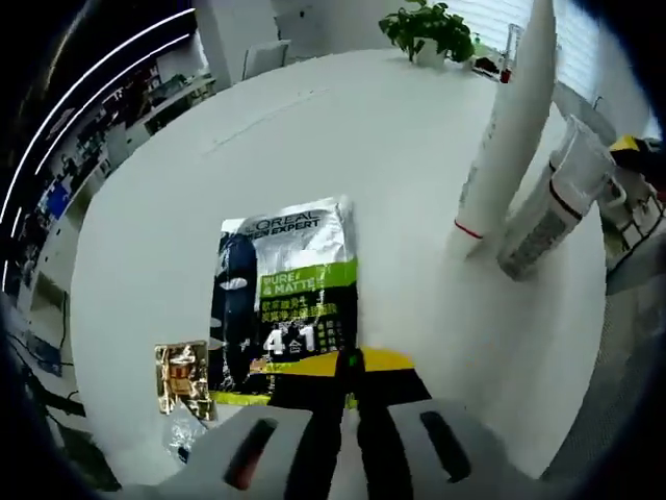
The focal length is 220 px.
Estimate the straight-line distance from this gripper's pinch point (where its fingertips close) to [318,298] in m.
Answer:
0.026

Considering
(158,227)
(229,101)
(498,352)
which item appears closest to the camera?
(498,352)

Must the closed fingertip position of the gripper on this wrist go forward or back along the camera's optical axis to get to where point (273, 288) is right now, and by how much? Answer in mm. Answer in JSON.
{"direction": "forward", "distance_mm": 20}

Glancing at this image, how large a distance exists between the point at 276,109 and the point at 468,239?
404 mm

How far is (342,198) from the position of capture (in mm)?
192

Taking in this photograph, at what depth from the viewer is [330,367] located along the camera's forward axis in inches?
3.37

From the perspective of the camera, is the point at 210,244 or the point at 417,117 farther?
the point at 417,117

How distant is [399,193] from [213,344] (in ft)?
0.654

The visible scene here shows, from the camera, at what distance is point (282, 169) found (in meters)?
0.231

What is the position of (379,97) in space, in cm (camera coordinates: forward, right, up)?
(34.0, 7.8, 28.9)

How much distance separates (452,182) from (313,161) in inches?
5.91

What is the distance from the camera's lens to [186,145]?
347 mm

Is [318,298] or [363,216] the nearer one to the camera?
[318,298]

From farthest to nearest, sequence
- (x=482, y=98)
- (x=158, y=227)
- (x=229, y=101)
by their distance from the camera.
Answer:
(x=229, y=101)
(x=482, y=98)
(x=158, y=227)

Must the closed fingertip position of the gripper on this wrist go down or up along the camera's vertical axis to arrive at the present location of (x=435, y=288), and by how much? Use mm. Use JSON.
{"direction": "up", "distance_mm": 24}

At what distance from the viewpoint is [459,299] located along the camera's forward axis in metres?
0.133

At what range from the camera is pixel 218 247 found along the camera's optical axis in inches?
7.14

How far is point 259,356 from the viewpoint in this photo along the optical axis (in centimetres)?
11.8

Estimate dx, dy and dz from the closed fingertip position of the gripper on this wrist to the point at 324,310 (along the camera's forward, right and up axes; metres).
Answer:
(0.009, -0.006, 0.012)

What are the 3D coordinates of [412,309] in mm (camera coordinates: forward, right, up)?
(134, 48, -39)

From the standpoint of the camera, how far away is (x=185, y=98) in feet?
5.755

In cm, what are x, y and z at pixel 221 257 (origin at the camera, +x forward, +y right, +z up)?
(17.1, -10.1, -0.7)

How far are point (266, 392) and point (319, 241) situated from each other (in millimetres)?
112

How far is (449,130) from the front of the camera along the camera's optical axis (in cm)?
25.5

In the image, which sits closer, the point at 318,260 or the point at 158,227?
the point at 318,260

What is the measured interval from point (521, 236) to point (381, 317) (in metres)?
0.109

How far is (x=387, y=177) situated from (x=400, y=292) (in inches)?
4.63
